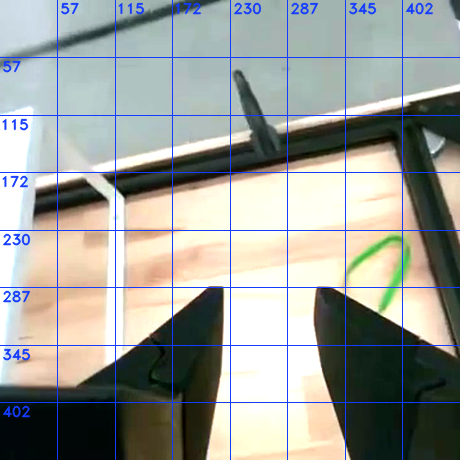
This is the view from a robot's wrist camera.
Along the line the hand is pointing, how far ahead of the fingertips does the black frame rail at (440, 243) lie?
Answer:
7.8 inches
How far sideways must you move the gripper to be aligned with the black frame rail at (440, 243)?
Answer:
5.8 inches to the right
